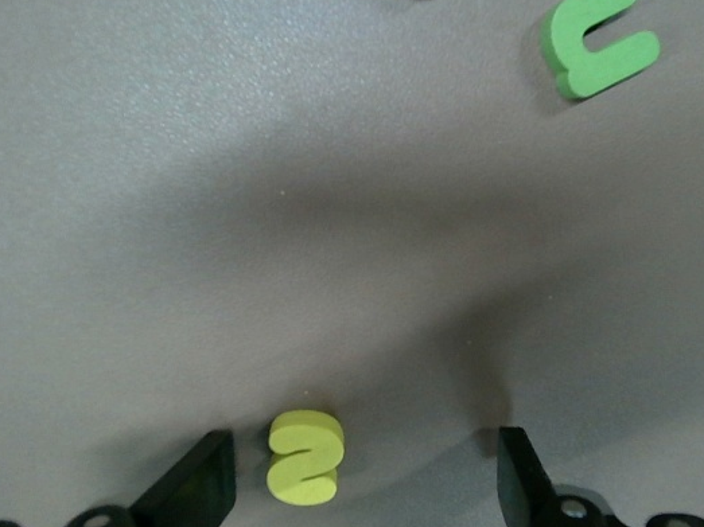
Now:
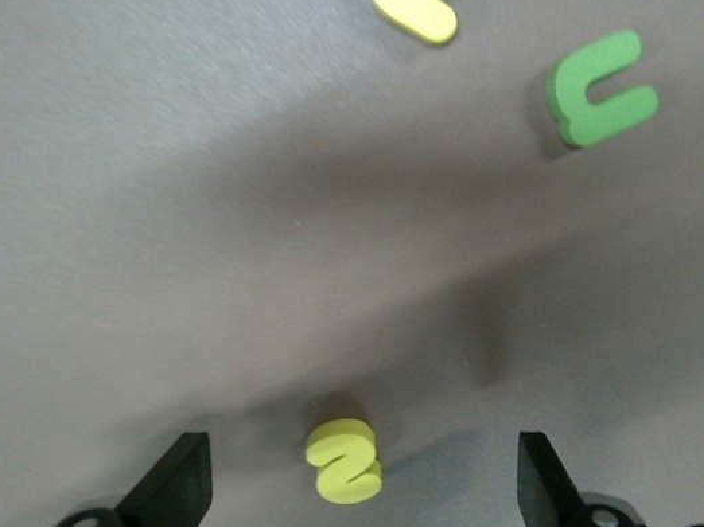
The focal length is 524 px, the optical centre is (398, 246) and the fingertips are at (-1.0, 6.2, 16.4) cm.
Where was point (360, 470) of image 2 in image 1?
[321, 470]
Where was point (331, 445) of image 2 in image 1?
[299, 435]
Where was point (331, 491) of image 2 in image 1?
[280, 486]
